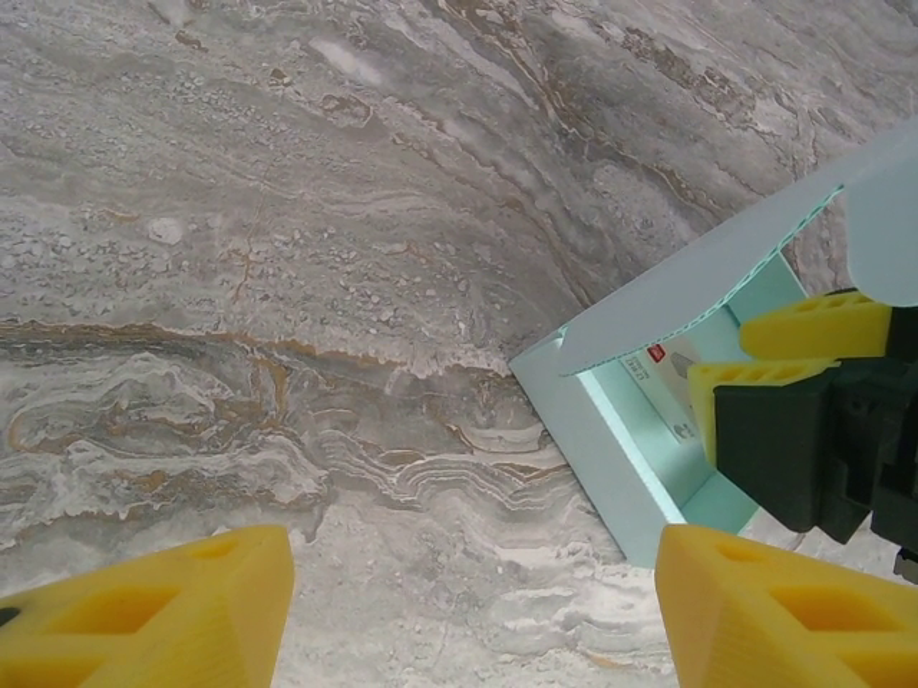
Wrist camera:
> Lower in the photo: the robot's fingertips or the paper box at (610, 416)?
the robot's fingertips
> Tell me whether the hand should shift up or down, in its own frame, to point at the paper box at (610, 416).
down
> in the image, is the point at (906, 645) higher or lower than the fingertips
lower
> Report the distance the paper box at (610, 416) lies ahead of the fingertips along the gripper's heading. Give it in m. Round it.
0.11 metres
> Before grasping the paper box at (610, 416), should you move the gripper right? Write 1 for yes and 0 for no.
1
